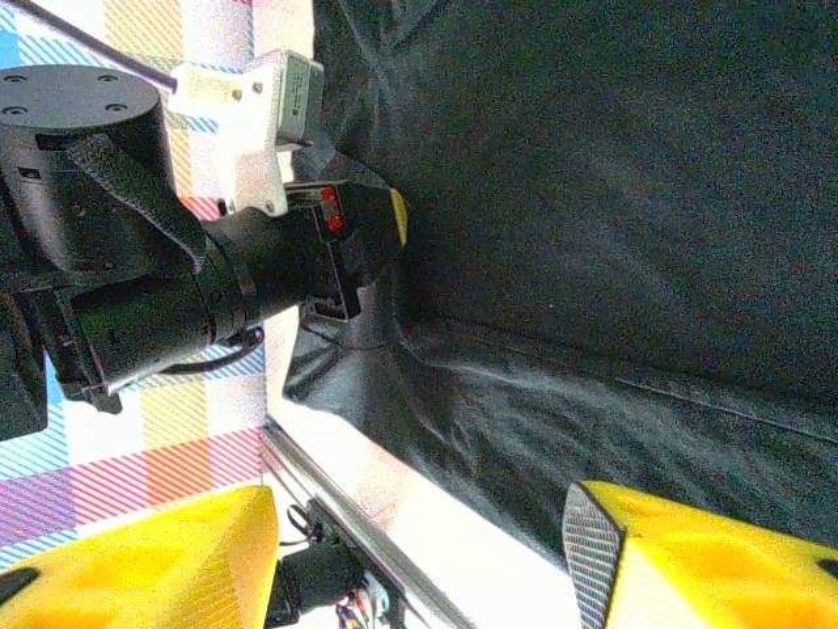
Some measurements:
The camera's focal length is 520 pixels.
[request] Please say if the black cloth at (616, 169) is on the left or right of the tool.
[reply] right
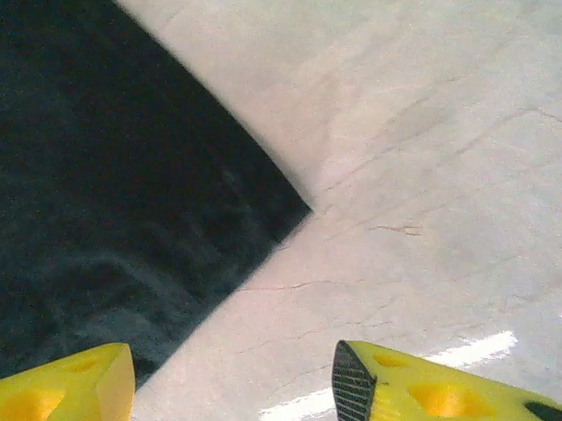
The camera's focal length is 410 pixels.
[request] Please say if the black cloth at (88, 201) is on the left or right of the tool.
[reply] left
